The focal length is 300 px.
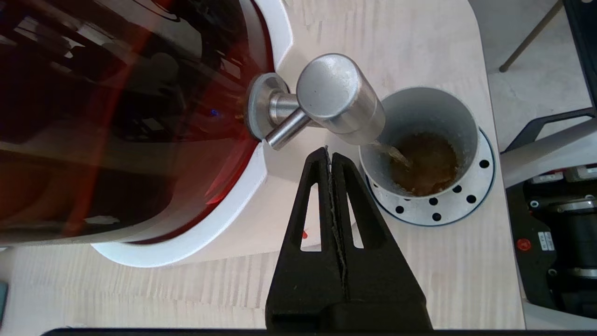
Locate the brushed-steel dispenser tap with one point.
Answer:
(338, 98)

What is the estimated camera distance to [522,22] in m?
0.95

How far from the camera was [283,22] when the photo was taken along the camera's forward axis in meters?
0.17

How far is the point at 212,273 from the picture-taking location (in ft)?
1.46

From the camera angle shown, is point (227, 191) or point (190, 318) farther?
point (190, 318)

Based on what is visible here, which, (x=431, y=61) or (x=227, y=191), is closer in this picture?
(x=227, y=191)

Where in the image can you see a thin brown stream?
[394, 154]

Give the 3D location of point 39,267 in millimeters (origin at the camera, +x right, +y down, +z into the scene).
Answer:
(-559, 205, 645)

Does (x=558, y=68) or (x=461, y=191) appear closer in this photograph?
(x=461, y=191)

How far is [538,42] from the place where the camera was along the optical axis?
3.027 feet

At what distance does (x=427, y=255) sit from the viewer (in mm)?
330

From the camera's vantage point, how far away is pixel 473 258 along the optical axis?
1.018 feet

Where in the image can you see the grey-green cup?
[422, 140]

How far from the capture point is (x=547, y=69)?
0.90 m

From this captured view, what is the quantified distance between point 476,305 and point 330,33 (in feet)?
1.23

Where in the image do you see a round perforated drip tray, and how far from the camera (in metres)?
(466,206), 0.279 metres

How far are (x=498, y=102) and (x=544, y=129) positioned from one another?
0.25 m

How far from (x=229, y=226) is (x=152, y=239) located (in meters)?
0.05

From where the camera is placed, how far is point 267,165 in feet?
0.49

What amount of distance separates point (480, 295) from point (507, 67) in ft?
2.93

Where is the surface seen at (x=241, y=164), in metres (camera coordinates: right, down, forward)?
(-0.030, -0.004, 0.157)
